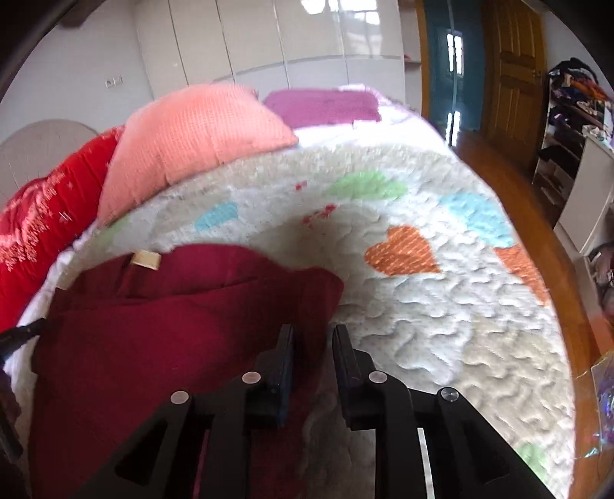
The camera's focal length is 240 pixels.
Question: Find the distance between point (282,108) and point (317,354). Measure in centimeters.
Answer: 61.8cm

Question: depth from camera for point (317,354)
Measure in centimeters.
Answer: 13.5cm

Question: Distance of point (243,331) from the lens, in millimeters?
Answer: 153mm

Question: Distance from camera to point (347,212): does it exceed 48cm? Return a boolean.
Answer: false

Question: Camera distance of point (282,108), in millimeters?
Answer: 513mm

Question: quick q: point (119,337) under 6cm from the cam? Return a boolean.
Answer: false

